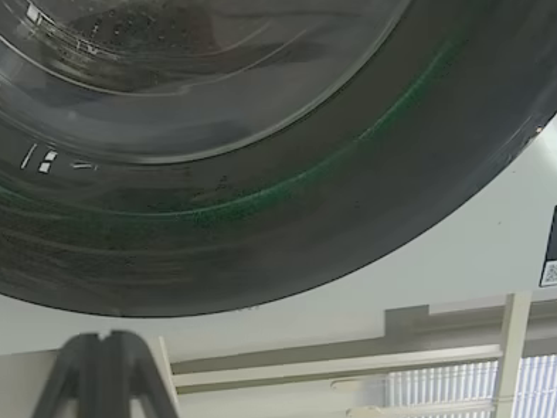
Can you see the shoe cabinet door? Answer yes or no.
No.
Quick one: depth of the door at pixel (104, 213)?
41.2 centimeters.
